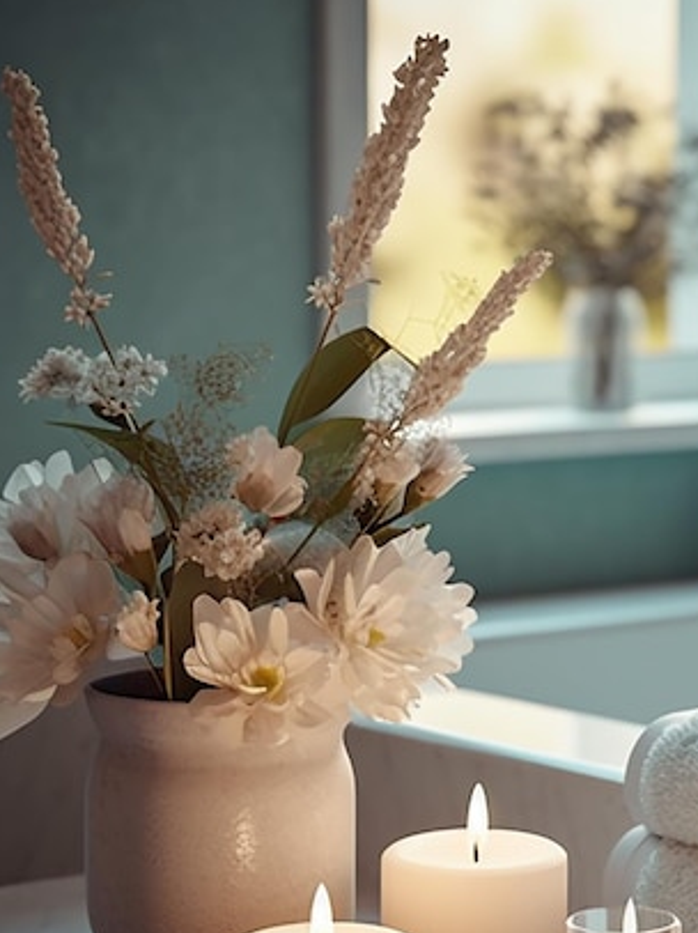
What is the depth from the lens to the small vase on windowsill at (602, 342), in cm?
273.4
